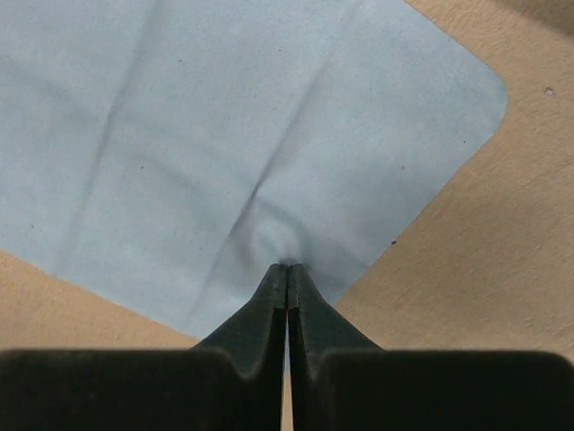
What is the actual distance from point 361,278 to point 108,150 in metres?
0.093

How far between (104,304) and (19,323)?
0.039 m

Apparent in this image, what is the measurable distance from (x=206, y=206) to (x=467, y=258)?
3.46 inches

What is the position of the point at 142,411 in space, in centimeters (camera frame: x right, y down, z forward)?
(-1.1, 1.4, 3.1)

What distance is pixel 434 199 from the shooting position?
13.6cm

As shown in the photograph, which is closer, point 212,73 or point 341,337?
point 341,337

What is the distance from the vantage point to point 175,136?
135 millimetres

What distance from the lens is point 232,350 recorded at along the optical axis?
78 mm

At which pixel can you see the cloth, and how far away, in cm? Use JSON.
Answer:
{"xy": [206, 120], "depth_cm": 13.2}

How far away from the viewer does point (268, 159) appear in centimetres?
13.5

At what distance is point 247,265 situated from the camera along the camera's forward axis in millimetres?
152

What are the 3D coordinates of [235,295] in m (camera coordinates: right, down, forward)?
(-0.019, 0.029, 0.158)

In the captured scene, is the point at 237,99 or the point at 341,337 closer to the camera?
the point at 341,337

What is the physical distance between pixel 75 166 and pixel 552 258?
0.158m

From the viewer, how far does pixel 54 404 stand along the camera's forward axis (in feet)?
0.105

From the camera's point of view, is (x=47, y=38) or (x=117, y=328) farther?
(x=117, y=328)

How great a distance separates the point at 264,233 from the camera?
147 mm

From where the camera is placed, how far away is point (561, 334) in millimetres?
153
